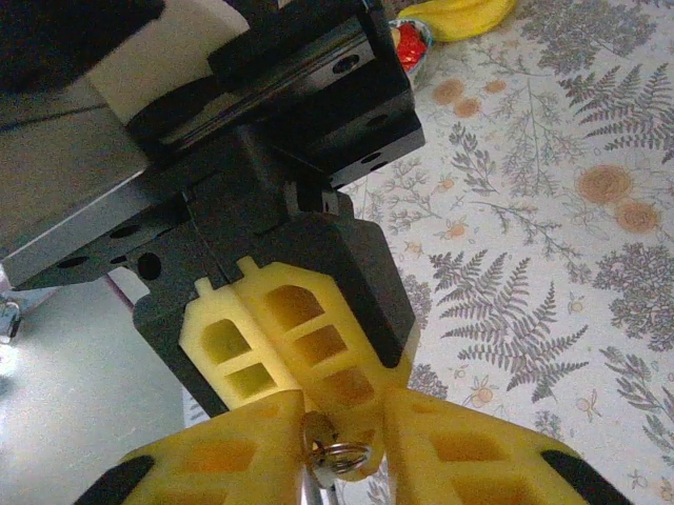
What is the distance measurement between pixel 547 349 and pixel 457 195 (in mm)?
174

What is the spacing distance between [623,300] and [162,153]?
1.120 ft

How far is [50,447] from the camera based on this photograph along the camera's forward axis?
0.53 m

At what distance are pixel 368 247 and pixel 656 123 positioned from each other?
1.295 feet

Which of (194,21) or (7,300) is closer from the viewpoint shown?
(194,21)

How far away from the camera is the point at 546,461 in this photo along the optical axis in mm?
61

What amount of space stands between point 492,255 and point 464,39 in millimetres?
313

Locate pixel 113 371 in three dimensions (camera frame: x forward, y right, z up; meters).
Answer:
(0.538, -0.300, -0.158)

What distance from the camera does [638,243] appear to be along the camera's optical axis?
321 millimetres

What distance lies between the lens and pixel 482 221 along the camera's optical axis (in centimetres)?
39.3

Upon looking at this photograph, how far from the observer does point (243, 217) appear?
0.08 meters

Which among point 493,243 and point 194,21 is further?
point 493,243

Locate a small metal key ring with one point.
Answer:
[337,457]

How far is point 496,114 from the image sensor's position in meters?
0.44

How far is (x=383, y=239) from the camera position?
4.77 inches

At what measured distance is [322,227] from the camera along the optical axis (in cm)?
8.1

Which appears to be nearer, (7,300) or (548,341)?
(548,341)

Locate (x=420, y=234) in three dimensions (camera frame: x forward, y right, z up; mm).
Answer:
(419, 82, 18)
